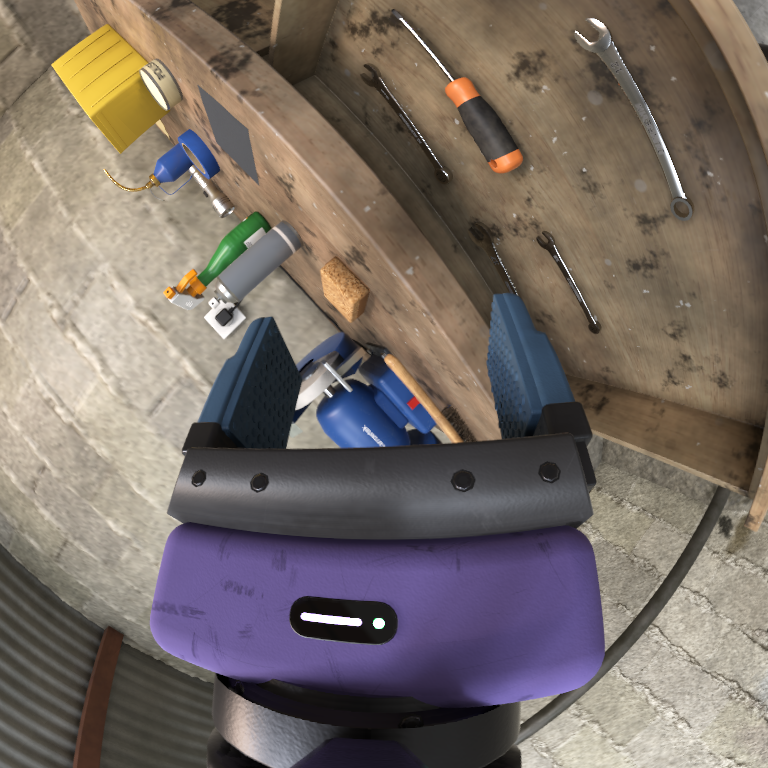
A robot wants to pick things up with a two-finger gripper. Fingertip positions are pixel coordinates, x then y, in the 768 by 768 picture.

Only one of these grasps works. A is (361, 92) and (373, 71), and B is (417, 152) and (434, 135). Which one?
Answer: B

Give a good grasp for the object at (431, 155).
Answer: [[401, 133], [424, 116]]

